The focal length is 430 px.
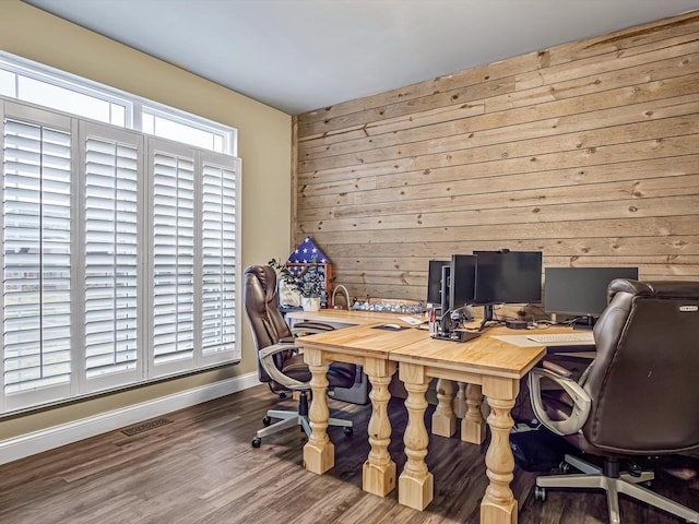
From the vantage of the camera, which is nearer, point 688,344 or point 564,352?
point 688,344

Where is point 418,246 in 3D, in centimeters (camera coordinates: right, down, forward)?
(64, -15, 391)

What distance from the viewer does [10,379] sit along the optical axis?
254cm

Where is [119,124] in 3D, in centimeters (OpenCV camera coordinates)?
(-178, -106, 331)

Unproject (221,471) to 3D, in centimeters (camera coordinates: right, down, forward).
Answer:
(-76, 125, 255)

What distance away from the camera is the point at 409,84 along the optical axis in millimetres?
3938

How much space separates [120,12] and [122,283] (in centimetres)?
182

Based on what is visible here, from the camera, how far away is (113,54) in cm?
314

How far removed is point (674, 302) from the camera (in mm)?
1786

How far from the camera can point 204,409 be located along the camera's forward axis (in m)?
3.58

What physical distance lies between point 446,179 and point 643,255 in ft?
5.19

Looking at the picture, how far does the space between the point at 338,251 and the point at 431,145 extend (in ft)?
4.64

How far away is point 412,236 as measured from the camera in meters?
3.95

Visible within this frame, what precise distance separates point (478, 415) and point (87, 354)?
8.96 feet

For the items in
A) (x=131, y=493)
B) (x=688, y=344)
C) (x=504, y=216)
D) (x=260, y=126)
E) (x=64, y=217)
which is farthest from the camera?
(x=260, y=126)

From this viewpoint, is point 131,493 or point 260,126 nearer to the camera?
point 131,493

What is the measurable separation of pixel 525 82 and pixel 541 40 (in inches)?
12.1

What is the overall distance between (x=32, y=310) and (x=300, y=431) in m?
1.93

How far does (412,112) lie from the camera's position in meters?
3.94

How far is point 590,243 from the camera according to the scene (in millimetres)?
3115

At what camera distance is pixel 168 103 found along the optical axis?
11.6ft

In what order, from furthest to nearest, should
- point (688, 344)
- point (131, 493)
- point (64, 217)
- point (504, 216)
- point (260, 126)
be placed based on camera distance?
point (260, 126)
point (504, 216)
point (64, 217)
point (131, 493)
point (688, 344)

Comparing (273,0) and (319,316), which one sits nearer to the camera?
(273,0)
